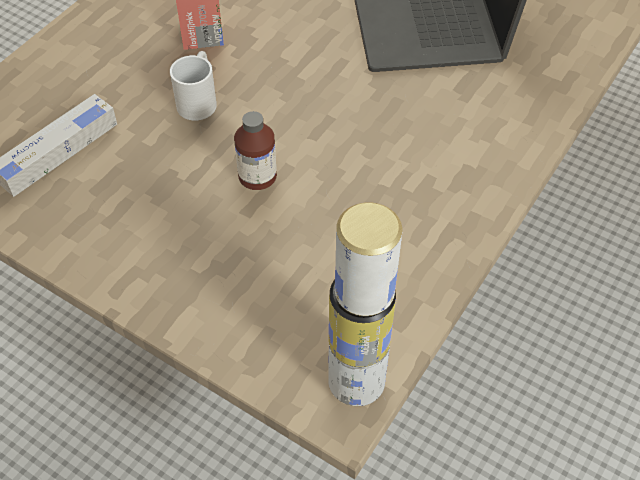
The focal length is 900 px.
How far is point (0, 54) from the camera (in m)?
2.416
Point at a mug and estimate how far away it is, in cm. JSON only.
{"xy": [197, 94], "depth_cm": 140.1}
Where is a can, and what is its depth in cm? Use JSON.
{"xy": [367, 258], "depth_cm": 88.2}
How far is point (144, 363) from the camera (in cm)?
186.6
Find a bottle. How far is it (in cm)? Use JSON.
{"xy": [255, 152], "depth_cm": 129.2}
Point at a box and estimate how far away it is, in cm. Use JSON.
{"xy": [55, 144], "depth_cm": 136.3}
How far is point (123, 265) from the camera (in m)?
1.280
